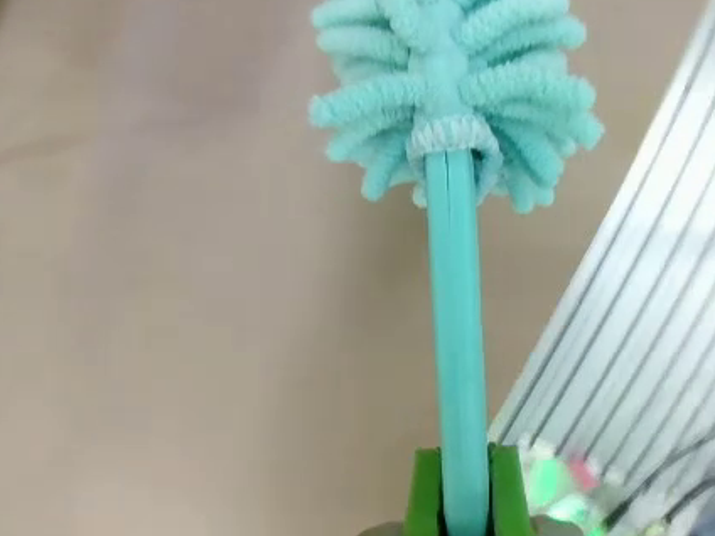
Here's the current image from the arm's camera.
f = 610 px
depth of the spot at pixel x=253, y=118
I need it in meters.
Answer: 0.346 m
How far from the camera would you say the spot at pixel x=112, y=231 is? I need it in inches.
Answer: 14.3 in
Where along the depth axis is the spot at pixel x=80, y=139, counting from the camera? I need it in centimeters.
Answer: 34.8 cm
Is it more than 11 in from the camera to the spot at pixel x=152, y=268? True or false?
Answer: true
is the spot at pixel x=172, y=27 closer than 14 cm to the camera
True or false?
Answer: false
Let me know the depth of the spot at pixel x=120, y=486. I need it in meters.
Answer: 0.405 m
